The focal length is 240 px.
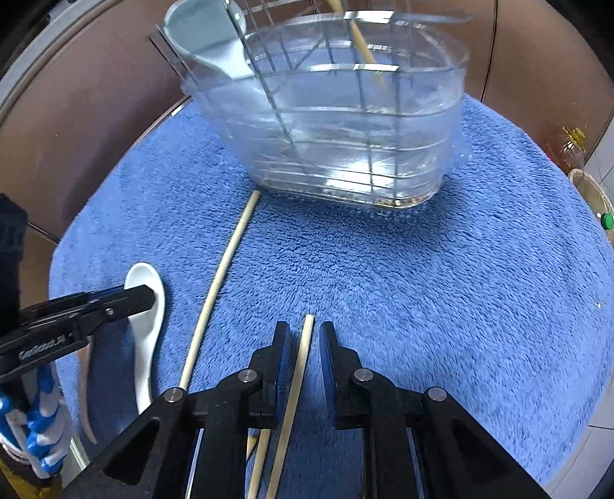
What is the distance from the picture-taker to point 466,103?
167mm

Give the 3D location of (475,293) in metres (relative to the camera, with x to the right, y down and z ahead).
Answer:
(0.097, 0.024, 0.113)

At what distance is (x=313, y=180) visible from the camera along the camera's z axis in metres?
0.134

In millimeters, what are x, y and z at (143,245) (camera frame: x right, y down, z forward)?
(-149, -7, 184)

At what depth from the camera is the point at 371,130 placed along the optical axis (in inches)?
3.46

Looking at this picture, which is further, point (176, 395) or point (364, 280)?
point (364, 280)

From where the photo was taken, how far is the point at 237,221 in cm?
16.7

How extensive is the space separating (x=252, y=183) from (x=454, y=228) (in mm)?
147

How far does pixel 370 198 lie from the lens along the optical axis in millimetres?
132

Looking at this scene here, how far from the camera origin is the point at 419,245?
13.2 cm

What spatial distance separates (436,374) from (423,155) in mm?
110

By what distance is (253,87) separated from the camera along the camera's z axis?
8.2cm

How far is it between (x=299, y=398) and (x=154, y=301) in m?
0.120

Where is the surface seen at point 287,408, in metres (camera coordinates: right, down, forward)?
(-0.010, 0.086, 0.111)

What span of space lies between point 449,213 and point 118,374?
28.6cm

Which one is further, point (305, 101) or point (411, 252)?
point (411, 252)

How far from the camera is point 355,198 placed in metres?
0.136

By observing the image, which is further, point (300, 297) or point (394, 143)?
point (300, 297)

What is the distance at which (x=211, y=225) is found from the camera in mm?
171

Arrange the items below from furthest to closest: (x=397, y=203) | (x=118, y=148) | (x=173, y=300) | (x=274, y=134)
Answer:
(x=118, y=148), (x=173, y=300), (x=397, y=203), (x=274, y=134)

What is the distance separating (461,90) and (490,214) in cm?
9.3

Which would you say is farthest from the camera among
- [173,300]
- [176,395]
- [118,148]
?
[118,148]

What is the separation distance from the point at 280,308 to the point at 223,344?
43 mm
